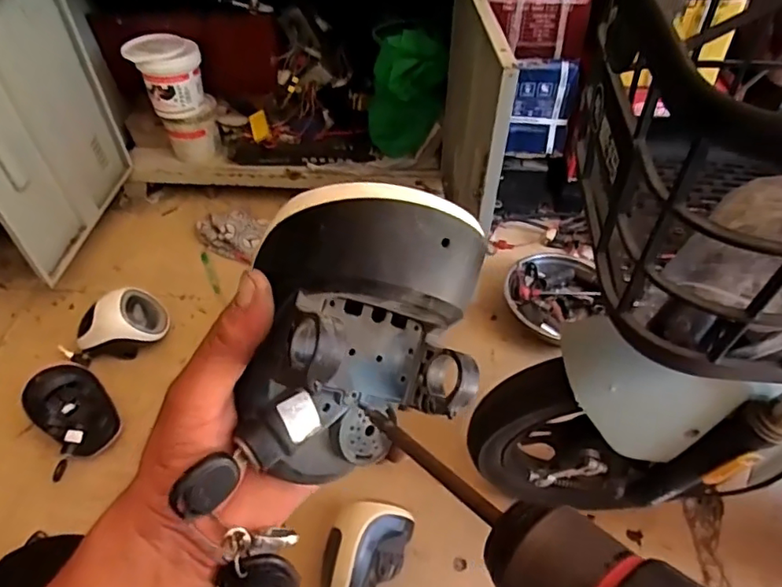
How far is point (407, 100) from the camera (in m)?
1.08
